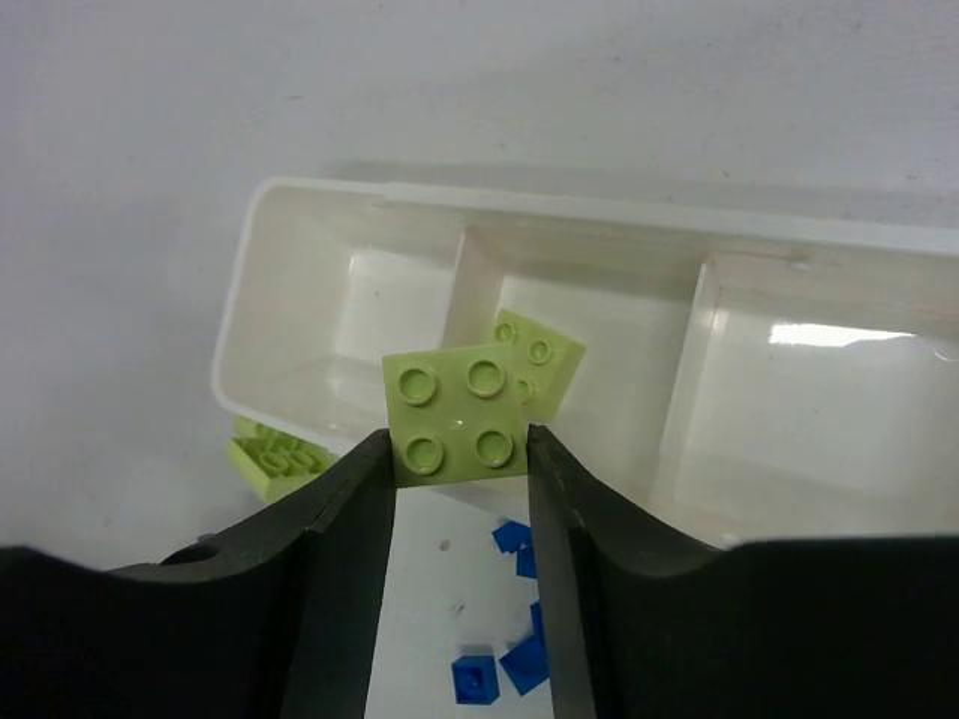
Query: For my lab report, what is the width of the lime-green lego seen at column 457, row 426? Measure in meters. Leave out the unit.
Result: 0.030
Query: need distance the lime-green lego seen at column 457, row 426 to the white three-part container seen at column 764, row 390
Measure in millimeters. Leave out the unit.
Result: 122
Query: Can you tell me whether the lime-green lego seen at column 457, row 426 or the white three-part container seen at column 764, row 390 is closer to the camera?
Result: lime-green lego
